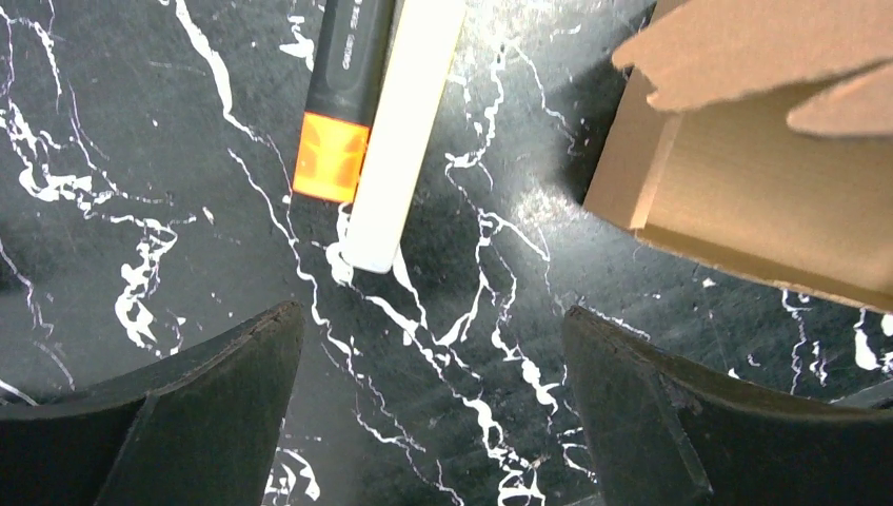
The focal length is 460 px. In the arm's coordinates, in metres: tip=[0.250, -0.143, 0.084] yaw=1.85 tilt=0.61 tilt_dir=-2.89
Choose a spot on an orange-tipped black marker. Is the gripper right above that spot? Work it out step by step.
Orange-tipped black marker: pixel (352, 46)
Spot straight below the gripper: (430, 256)
Error right in the picture: about -0.030 m
Error up in the picture: about 0.088 m
Picture right, in the arm's axes = (cos(yaw), sin(yaw)) = (cos(1.85), sin(1.85)) = (-0.276, 0.961)
Picture up, in the arm's axes = (-sin(yaw), cos(yaw)) = (-0.961, -0.276)
Move = error right * picture right + error up * picture up = -0.030 * (-0.276, 0.961) + 0.088 * (-0.961, -0.276) = (-0.076, -0.053) m
New position = tip + move = (0.250, -0.143) + (-0.076, -0.053) = (0.174, -0.196) m
Length of the move = sqrt((-0.076)^2 + (-0.053)^2) = 0.093 m
Lined up (within 0.02 m)? 0.093 >= 0.02, so no
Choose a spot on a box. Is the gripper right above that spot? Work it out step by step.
Box: pixel (742, 178)
Spot straight below the gripper: (430, 256)
Error right in the picture: about 0.143 m
Error up in the picture: about 0.036 m
Picture right, in the arm's axes = (cos(yaw), sin(yaw)) = (cos(1.85), sin(1.85)) = (-0.276, 0.961)
Picture up, in the arm's axes = (-sin(yaw), cos(yaw)) = (-0.961, -0.276)
Move = error right * picture right + error up * picture up = 0.143 * (-0.276, 0.961) + 0.036 * (-0.961, -0.276) = (-0.074, 0.127) m
New position = tip + move = (0.250, -0.143) + (-0.074, 0.127) = (0.176, -0.016) m
Length of the move = sqrt((-0.074)^2 + 0.127^2) = 0.147 m
Lined up (within 0.02 m)? 0.147 >= 0.02, so no
